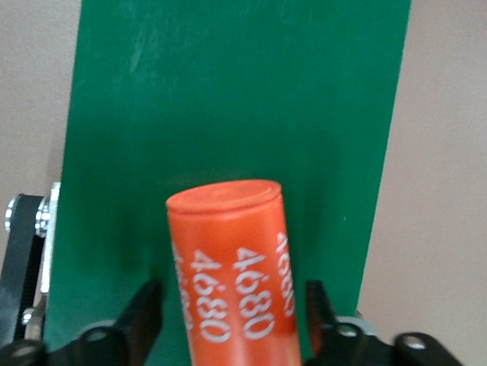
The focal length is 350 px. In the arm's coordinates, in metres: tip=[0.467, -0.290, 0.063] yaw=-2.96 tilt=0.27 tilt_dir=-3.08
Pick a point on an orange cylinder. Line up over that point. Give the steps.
Orange cylinder: pixel (226, 224)
Going straight down, the gripper lands at: (234, 296)
Gap right in the picture ≈ -0.010 m
Gap up in the picture ≈ 0.048 m
Picture right, in the arm's axes = (cos(yaw), sin(yaw)) = (cos(-2.96), sin(-2.96)) = (-0.984, -0.181)
Picture up, in the arm's axes = (-sin(yaw), cos(yaw)) = (0.181, -0.984)
Move = gap right × picture right + gap up × picture up = -0.010 × (-0.984, -0.181) + 0.048 × (0.181, -0.984) = (0.019, -0.045) m
Target = tip + move = (0.467, -0.290) + (0.019, -0.045) = (0.486, -0.335) m
Distance to move = √(0.019² + (-0.045)²) = 0.049 m
Lined up to begin with (within 0.02 m)? 0.049 ≥ 0.02, so no
